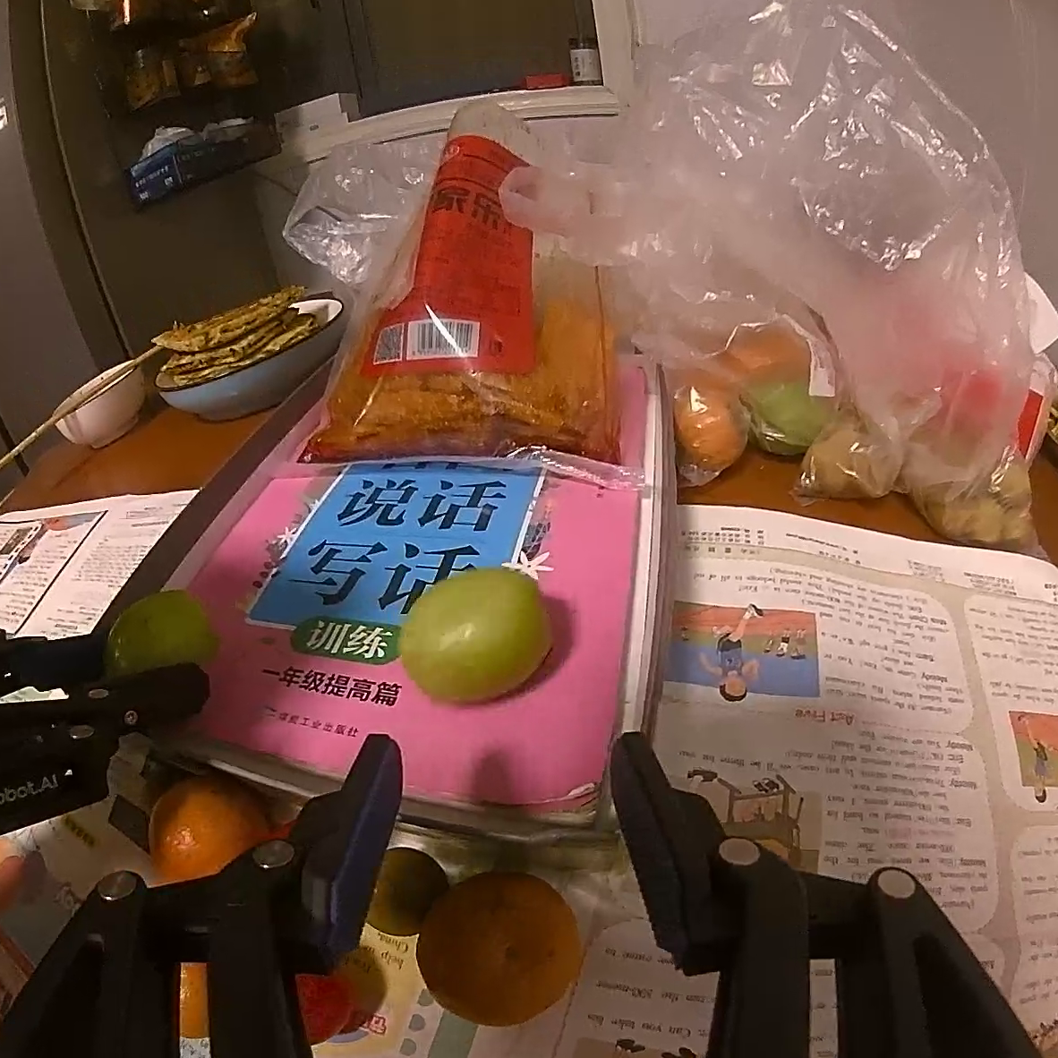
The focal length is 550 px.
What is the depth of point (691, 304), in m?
0.22
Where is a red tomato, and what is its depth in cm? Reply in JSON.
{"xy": [325, 998], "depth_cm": 11.2}
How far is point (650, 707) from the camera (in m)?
0.16
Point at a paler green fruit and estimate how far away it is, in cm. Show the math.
Position in the image: (479, 630)
Edge pixels: (402, 660), (546, 612)
Apparent size = √((546 − 402)² + (660 − 612)²) = 152 px
Physical size ≈ 4.7 cm
Distance from the camera = focal length × physical size / apparent size = 550 × 4.7 / 152 = 17.0 cm
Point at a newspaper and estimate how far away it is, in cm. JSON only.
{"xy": [46, 570], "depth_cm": 29.7}
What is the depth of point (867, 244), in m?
0.14
